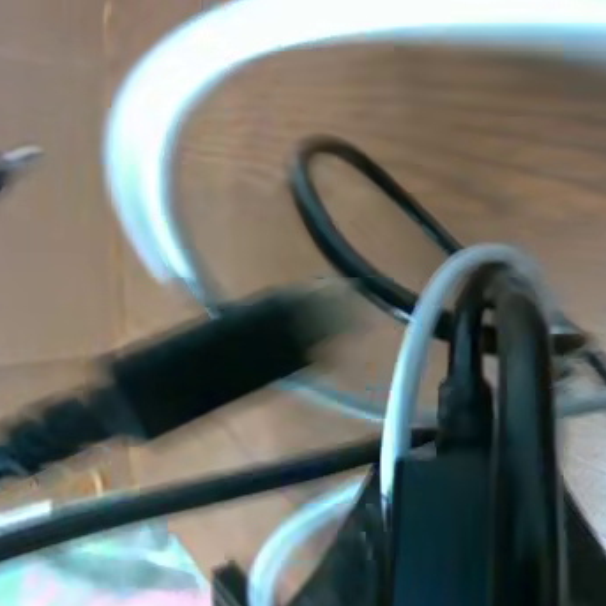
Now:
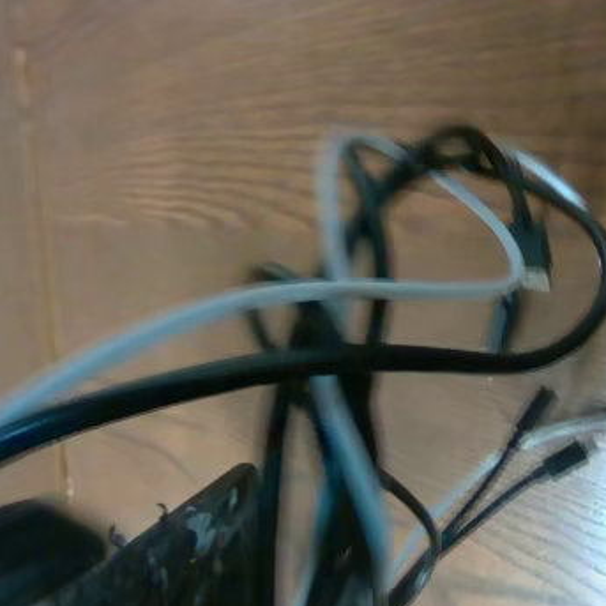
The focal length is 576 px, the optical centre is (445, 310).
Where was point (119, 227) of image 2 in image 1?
[187, 186]
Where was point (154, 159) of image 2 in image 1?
[225, 118]
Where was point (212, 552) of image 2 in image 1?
on the gripper
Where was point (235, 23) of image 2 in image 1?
out of view
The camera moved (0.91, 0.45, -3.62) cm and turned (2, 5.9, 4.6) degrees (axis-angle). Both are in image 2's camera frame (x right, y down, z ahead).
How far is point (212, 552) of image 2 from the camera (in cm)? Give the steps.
Match in image 1: it moves with the camera, so can't triangulate
Estimated depth ≈ 7.1 cm
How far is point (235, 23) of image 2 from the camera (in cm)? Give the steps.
Match in image 1: out of view, so can't triangulate
Estimated depth ≈ 40.7 cm
